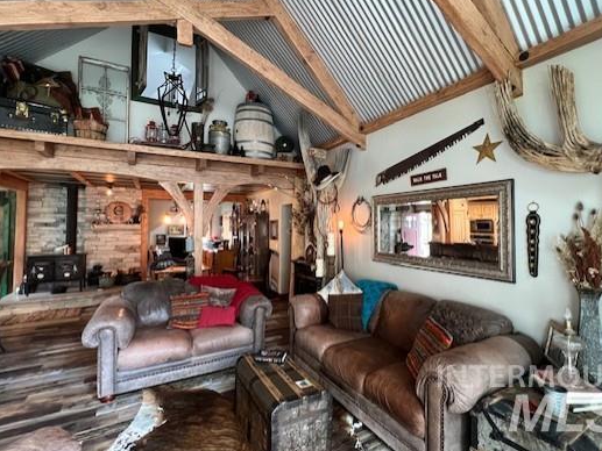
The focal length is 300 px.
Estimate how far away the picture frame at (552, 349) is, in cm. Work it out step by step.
Opposite edges: (554, 319), (553, 365)
Real size ~ 29.8 cm
Size in the image = sqrt((554 - 553)**2 + (365 - 319)**2) = 46 px
Depth = focal length * real size / size in the image = 300 * 29.8 / 46 = 194.3 cm
